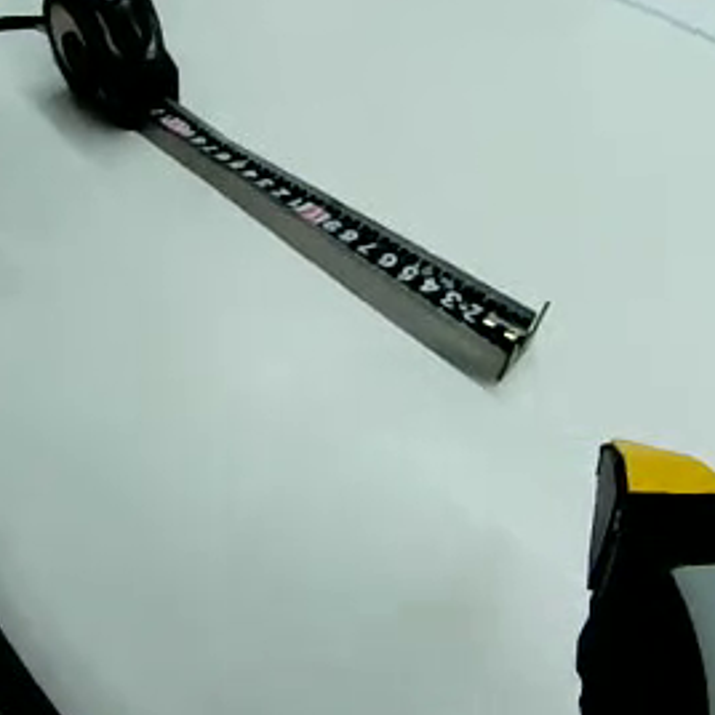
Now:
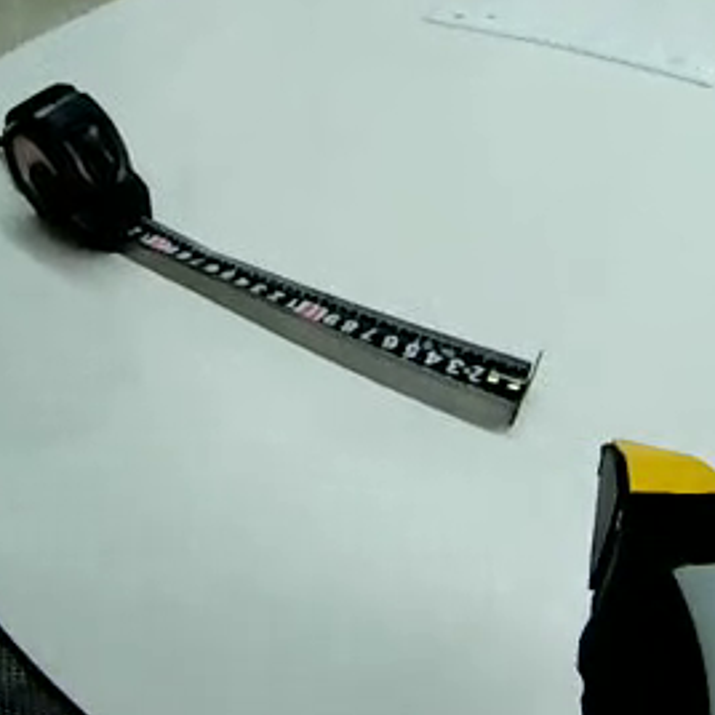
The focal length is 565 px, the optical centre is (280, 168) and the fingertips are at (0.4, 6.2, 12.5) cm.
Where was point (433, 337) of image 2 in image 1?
[435, 264]
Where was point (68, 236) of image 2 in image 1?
[93, 110]
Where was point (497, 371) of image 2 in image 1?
[496, 314]
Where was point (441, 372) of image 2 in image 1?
[435, 303]
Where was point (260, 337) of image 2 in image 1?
[258, 235]
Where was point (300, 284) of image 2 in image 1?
[307, 184]
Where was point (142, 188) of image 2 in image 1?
[172, 69]
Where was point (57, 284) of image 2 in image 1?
[73, 156]
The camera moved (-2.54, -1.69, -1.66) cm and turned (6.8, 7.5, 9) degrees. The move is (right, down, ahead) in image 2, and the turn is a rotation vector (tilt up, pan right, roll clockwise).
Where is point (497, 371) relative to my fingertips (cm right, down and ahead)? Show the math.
Same point in image 1: (496, 314)
Lens distortion: too large to triangulate
Estimated depth ≈ 20.4 cm
Right of the camera ≈ 8.7 cm
Down from the camera ≈ 8.1 cm
Offset = (right, down, depth) − fingertips = (8.7, 8.1, 20.4) − (0.4, 6.2, 12.5) = (8.3, 1.9, 7.9) cm
Between the fingers? no
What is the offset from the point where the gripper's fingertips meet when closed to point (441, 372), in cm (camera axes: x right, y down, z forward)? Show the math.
Same point in image 1: (435, 303)
Lens distortion: too large to triangulate
Estimated depth ≈ 21.0 cm
Right of the camera ≈ 6.5 cm
Down from the camera ≈ 8.2 cm
Offset = (right, down, depth) − fingertips = (6.5, 8.2, 21.0) − (0.4, 6.2, 12.5) = (6.1, 2.0, 8.5) cm
Between the fingers? no
